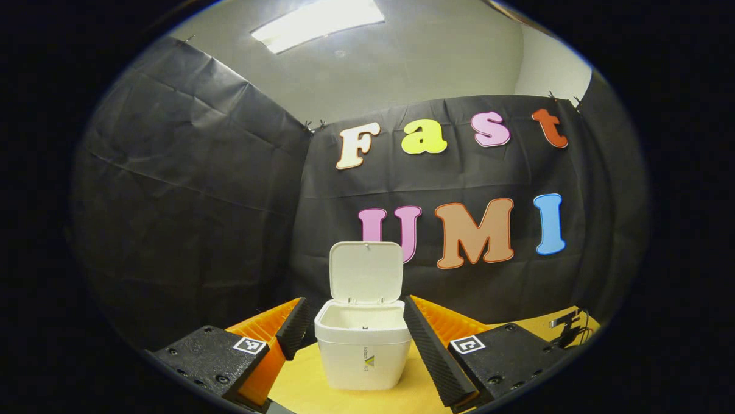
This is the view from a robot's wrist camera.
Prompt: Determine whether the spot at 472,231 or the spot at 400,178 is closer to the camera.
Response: It's the spot at 472,231.

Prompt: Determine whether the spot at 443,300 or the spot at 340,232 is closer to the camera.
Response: It's the spot at 443,300.

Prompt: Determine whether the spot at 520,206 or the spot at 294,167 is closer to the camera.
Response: It's the spot at 520,206.

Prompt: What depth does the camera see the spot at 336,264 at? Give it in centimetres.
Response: It's roughly 45.5 cm from the lens.

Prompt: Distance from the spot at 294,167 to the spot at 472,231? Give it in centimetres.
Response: ~99.8 cm

